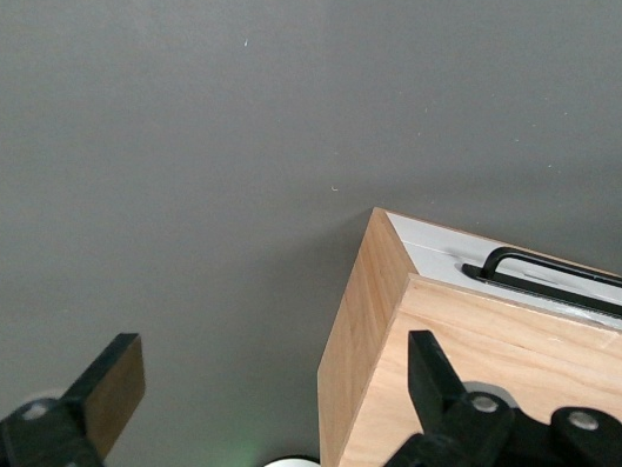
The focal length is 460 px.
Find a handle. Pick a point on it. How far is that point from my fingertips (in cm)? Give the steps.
Where the fingertips would meet: at (277, 362), depth ~ 16.4 cm
Handle: at (488, 273), depth ~ 41.6 cm
Ahead = object depth - fingertip depth = 41.6 - 16.4 = 25.2 cm
Right of the fingertips ~ 17.8 cm
Down from the fingertips ~ 1.4 cm
Total distance = sqrt(ahead**2 + right**2 + down**2) = sqrt(25.2**2 + 17.8**2 + 1.4**2) = 30.9 cm
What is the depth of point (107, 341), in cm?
61.9
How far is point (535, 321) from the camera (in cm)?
37.6
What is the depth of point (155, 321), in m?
0.61
